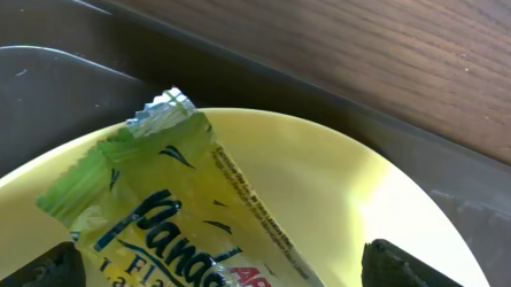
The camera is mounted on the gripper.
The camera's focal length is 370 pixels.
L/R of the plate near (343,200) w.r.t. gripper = Right.
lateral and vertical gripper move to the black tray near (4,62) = 6.0 cm left and 4.3 cm up.
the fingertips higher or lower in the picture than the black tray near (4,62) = Lower.
